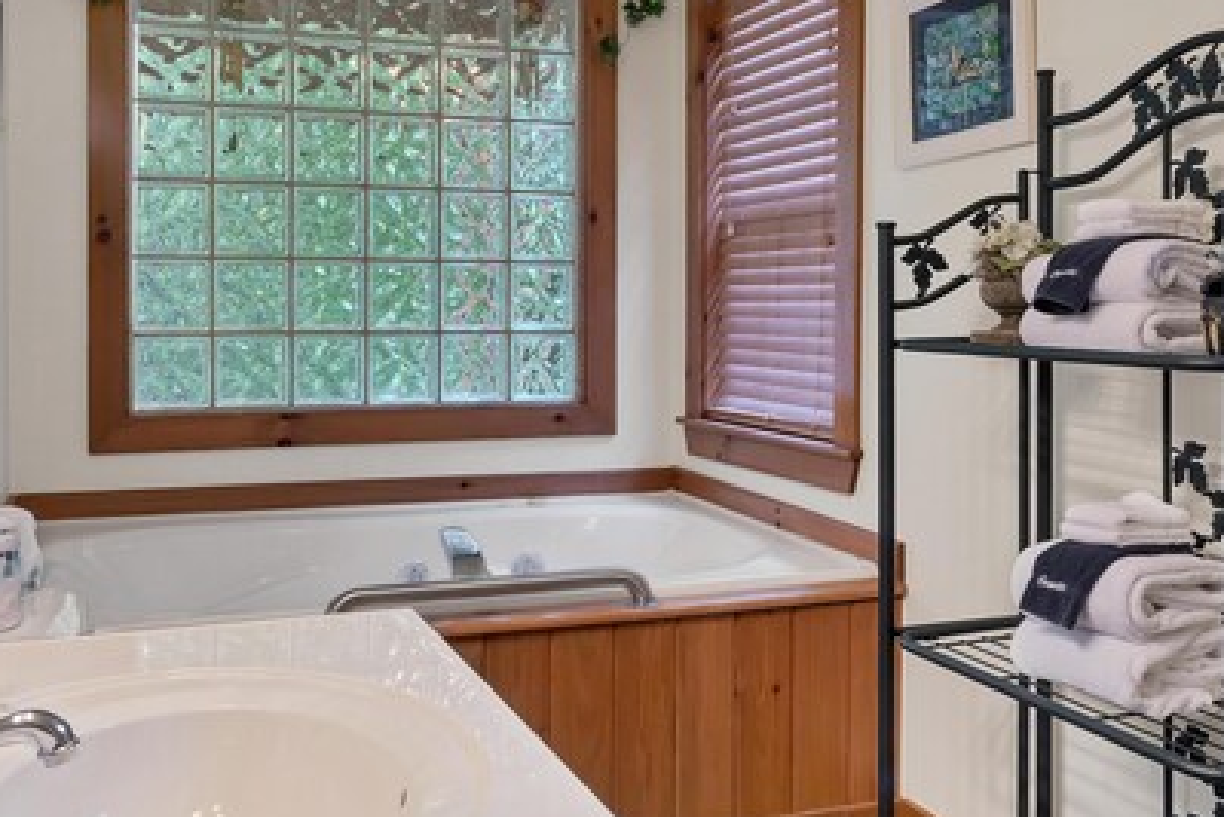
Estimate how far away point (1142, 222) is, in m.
1.81
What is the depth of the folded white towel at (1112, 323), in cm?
171.8
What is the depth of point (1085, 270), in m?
1.82
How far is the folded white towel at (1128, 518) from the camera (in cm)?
189.3
